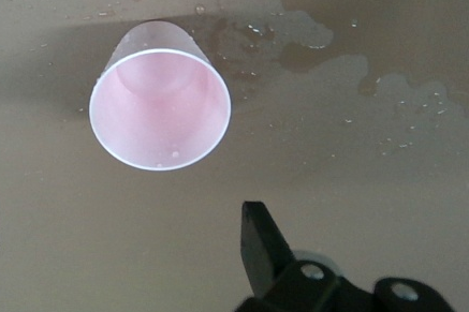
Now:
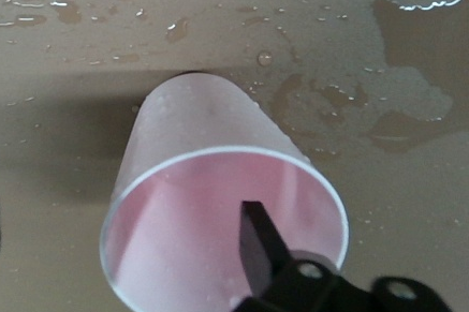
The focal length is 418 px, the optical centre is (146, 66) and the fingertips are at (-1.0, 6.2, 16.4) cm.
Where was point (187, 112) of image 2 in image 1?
[139, 38]
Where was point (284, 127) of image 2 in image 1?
[218, 56]
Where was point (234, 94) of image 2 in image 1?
[174, 30]
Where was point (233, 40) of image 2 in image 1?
out of view
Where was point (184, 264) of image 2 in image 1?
[145, 137]
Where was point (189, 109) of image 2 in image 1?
[140, 37]
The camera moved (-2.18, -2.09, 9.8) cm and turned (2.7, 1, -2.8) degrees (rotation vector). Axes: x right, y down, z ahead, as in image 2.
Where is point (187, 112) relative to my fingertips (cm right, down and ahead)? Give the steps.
Match in image 1: (139, 38)
Lens distortion: small
Without the rotation = (139, 38) rotated by (-2.7, -1, 2.8) degrees = (133, 57)
Disparity in y = 57 - 112 = -55 px
Pixels from centre = 57 - 66 = -9 px
Depth = (focal length × move down - pixels from centre × move ahead) / disparity = (418 × (-2.09) - (-9) × 9.8) / (-55) = (-873.62 - (-88.2)) / (-55) = -785.42 / (-55) = 14.3 cm
Right of the camera = (x - centre x) × depth / focal length = (187 - 146) × 14.3 / 418 = 1.4 cm
Down from the camera = (y - centre y) × depth / focal length = (112 - 66) × 14.3 / 418 = 1.6 cm
Offset = (right, down, depth) - fingertips = (1.4, 1.6, 14.3) - (-1.0, 6.2, 16.4) = (2.4, -4.6, -2.1) cm
Between the fingers? no
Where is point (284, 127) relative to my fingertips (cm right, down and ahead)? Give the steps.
Match in image 1: (218, 56)
Lens distortion: small
Without the rotation = (218, 56) rotated by (-2.7, -1, 2.8) degrees = (210, 79)
Disparity in x = 210 - 284 = -74 px
Pixels from centre = 210 - 146 = 64 px
Depth = (focal length × move right - pixels from centre × move ahead) / disparity = (418 × (-2.18) - 64 × 9.8) / (-74) = (-911.24 - 627.2) / (-74) = -1538.44 / (-74) = 20.8 cm
Right of the camera = (x - centre x) × depth / focal length = (284 - 146) × 20.8 / 418 = 6.9 cm
Down from the camera = (y - centre y) × depth / focal length = (127 - 66) × 20.8 / 418 = 3.0 cm
Offset = (right, down, depth) - fingertips = (6.9, 3.0, 20.8) - (-1.0, 6.2, 16.4) = (7.9, -3.2, 4.4) cm
Between the fingers? no
